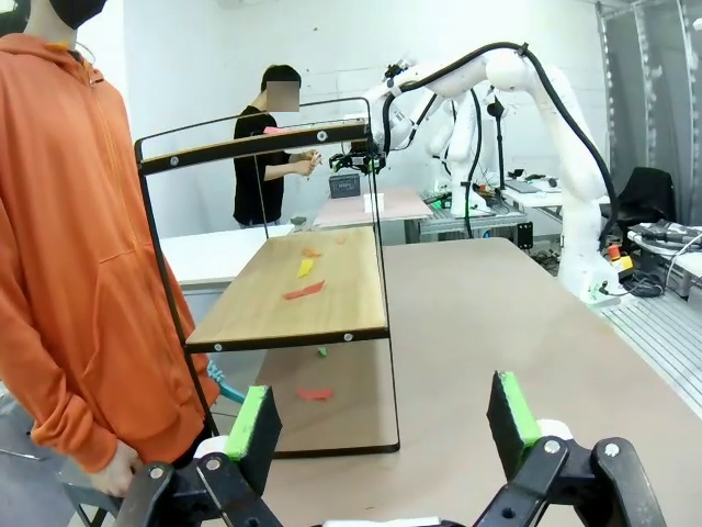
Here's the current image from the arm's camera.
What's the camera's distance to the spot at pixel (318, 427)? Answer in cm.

The depth is 46.8 cm.

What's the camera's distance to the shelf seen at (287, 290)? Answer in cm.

The depth is 47.1 cm.

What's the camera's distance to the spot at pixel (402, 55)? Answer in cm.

The depth is 330.9 cm.

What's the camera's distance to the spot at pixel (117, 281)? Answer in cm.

The depth is 49.1 cm.

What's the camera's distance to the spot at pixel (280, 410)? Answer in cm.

The depth is 50.6 cm.

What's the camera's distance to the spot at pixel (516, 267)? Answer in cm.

The depth is 89.5 cm.

